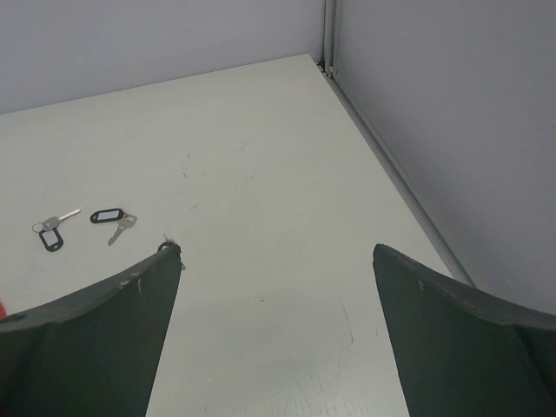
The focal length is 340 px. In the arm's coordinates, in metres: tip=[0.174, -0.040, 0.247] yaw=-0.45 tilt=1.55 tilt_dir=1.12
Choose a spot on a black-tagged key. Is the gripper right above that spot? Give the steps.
Black-tagged key: pixel (113, 215)
Where the gripper would land: (293, 379)
Gap right in the image ≈ -0.248 m
Gap up in the image ≈ 0.216 m
Image right, in the arm's axes = (cos(yaw), sin(yaw)) = (cos(-0.45), sin(-0.45)) = (0.900, -0.435)
Image up, in the arm's axes = (-sin(yaw), cos(yaw)) = (0.435, 0.900)
Move = gap right × image right + gap up × image up = -0.248 × (0.900, -0.435) + 0.216 × (0.435, 0.900) = (-0.129, 0.302) m
New position = tip + move = (0.174, -0.040) + (-0.129, 0.302) = (0.045, 0.262) m
Length of the move = √((-0.129)² + 0.302²) = 0.328 m
Lined up (within 0.02 m)? 0.328 ≥ 0.02, so no
